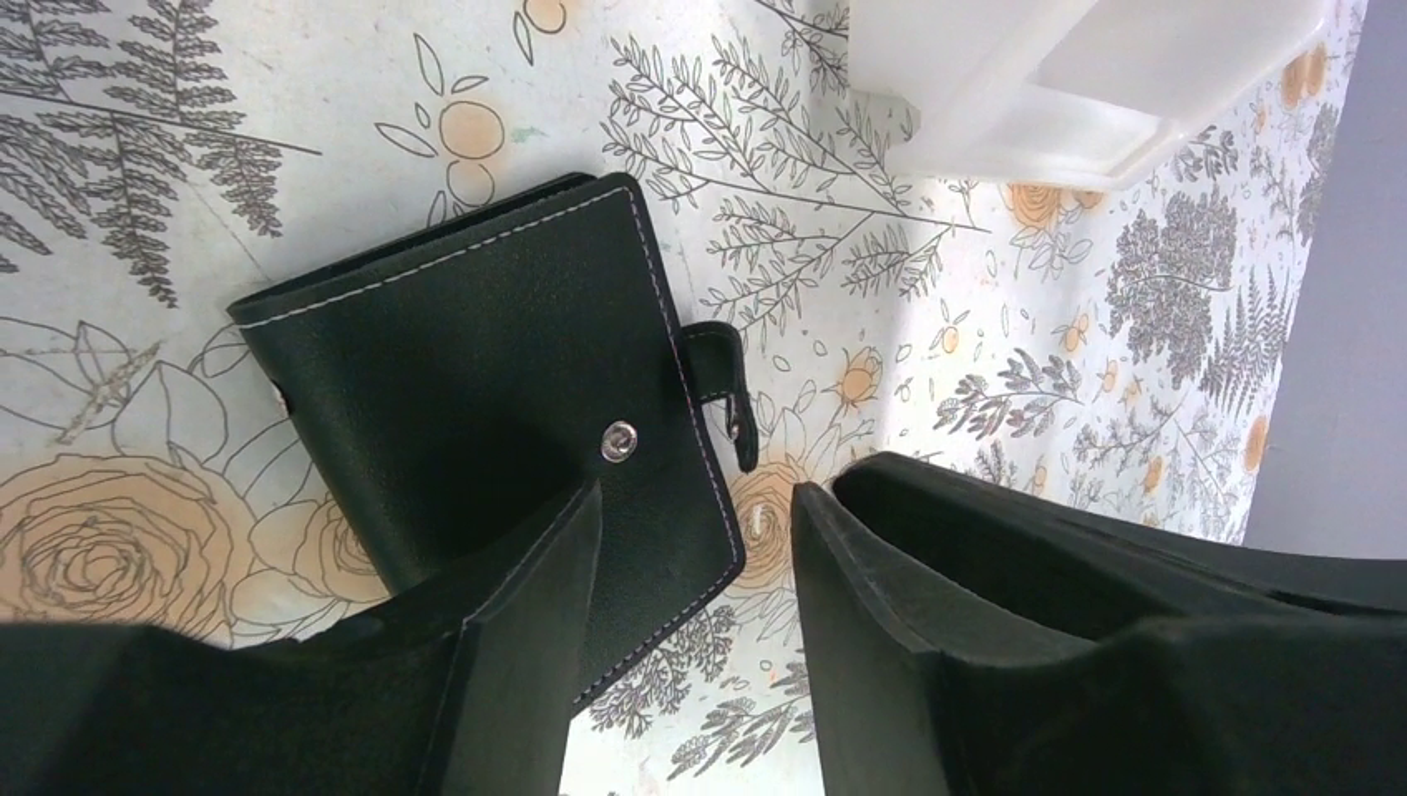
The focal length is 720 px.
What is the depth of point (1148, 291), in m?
0.34
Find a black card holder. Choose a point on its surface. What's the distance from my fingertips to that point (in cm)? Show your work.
Where the fingertips would meet: at (696, 495), depth: about 14.9 cm
Black card holder: at (485, 365), depth: about 12.9 cm
Ahead = object depth - fingertip depth = 12.9 - 14.9 = -2.0 cm
Right of the fingertips: about -3.8 cm
Down from the fingertips: about -2.6 cm
Total distance = sqrt(ahead^2 + right^2 + down^2) = sqrt((-2.0)^2 + (-3.8)^2 + (-2.6)^2) = 5.0 cm
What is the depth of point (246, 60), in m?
0.11
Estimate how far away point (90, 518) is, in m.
0.11
